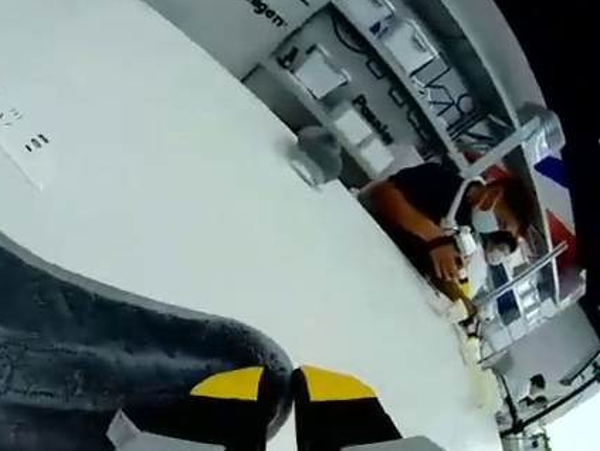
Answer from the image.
I'm wondering how far the desk @ column 168, row 172 is from the surface at column 141, row 118. Give it in cm. Just the number. 8.6
Depth estimate for the desk @ column 168, row 172, please. Give it in cm. Just the number. 29.2
Taking depth into account, what's the distance between the surface at column 271, row 223 and the surface at column 465, row 210, in cm? Just the number. 87.3
Which of the surface at column 465, row 210 or the surface at column 141, row 118 is the shorter distance from the camera? surface at column 141, row 118
Measure how far the surface at column 433, row 4 and the surface at column 129, row 31 are from each other. Give it in cm. Just the number. 191.7
What distance separates the surface at column 159, row 290 from the surface at column 358, row 386, in cm? Just the number. 17.1
